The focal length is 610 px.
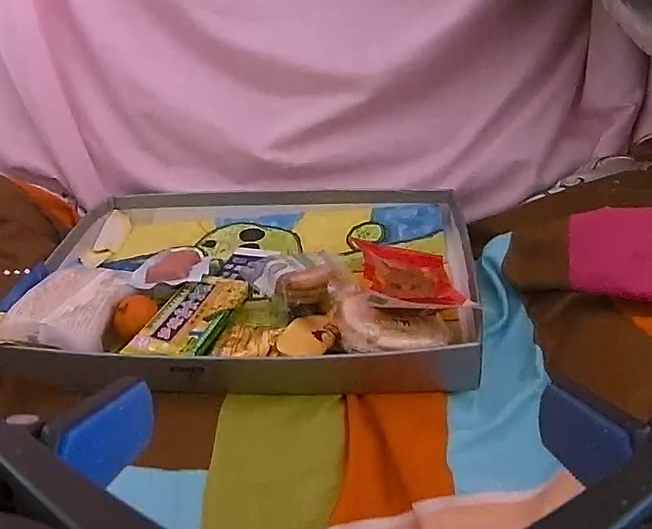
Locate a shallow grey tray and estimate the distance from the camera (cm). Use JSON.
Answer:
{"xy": [325, 373], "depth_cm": 36.5}

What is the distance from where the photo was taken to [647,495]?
65 mm

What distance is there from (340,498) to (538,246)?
8.63 inches

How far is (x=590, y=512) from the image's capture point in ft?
0.209

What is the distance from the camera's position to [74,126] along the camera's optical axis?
0.584 meters

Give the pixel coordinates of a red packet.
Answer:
(404, 279)

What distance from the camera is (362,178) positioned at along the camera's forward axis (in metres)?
0.593

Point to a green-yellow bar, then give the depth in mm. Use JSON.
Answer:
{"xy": [185, 318], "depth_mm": 423}

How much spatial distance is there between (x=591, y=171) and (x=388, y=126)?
20.3 centimetres

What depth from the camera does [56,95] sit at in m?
0.573

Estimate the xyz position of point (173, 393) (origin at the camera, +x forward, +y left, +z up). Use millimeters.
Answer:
(390, 102, -86)

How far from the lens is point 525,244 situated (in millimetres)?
420

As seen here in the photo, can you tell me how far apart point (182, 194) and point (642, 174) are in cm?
43.4

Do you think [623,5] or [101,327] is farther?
[623,5]

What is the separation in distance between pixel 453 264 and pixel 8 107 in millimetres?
494

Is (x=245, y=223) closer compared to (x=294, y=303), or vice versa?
(x=294, y=303)

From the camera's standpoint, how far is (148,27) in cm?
57.9

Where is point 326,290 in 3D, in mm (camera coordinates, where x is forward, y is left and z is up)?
(433, 0, -18)

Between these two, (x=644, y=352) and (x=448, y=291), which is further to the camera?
(x=448, y=291)

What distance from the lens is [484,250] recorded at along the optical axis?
459 millimetres

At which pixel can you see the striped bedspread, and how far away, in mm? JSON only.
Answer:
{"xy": [390, 463], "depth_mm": 329}

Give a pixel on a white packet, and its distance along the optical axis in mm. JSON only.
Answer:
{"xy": [59, 315], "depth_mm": 405}
